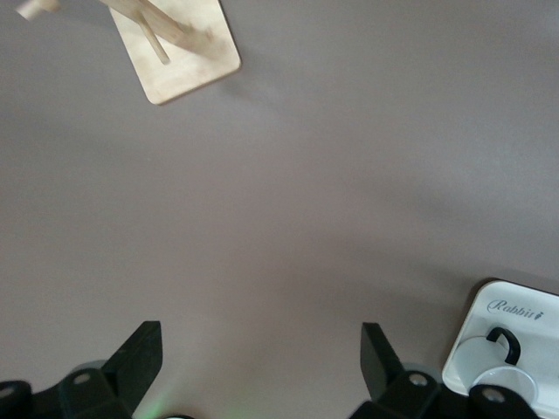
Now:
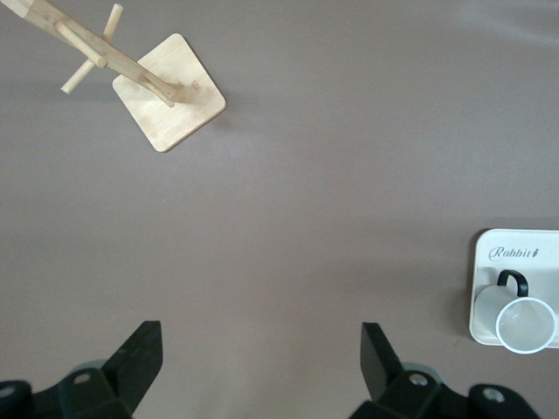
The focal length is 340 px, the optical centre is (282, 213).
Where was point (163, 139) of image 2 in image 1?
[159, 89]
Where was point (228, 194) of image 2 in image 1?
[221, 170]
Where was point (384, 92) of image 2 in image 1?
[429, 96]
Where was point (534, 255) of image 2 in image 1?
[536, 317]
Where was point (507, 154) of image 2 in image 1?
[547, 204]
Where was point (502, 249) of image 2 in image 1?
[504, 303]
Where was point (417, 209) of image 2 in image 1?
[425, 239]
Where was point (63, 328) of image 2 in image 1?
[21, 267]
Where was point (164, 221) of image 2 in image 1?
[145, 182]
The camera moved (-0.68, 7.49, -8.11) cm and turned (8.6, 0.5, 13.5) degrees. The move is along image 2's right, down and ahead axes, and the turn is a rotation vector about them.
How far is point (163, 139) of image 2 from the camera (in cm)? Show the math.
Match in image 1: (159, 89)
Lens distortion: small
Corrected for the turn = (159, 89) rotated by (-8.6, -0.5, -13.5) degrees = (141, 174)
Disparity in y = 174 - 139 = 35 px
Pixels from centre = 174 - 213 = -39 px
Depth = (focal length · move down - pixels from centre · move ahead) / disparity = (340 · 7.49 - (-39) · (-8.11)) / 35 = (2546.6 - 316.29) / 35 = 2230.31 / 35 = 63.7 cm
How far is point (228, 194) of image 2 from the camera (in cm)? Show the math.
Match in image 1: (221, 170)
Lens distortion: small
Corrected for the turn = (221, 170) rotated by (-8.6, -0.5, -13.5) degrees = (216, 236)
Disparity in y = 236 - 194 = 42 px
Pixels from centre = 236 - 213 = 23 px
Depth = (focal length · move down - pixels from centre · move ahead) / disparity = (340 · 7.49 - 23 · (-8.11)) / 42 = (2546.6 - (-186.53)) / 42 = 2733.13 / 42 = 65.1 cm
